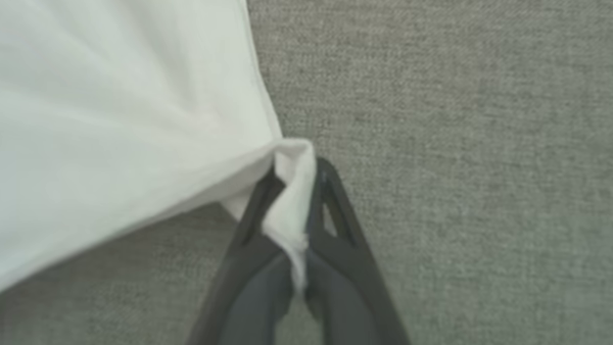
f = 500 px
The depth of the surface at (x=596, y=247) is 13 centimetres.
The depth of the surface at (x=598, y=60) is 14 centimetres.
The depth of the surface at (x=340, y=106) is 13 centimetres.
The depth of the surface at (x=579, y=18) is 14 centimetres.
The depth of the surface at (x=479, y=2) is 14 centimetres.
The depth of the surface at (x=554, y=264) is 13 centimetres.
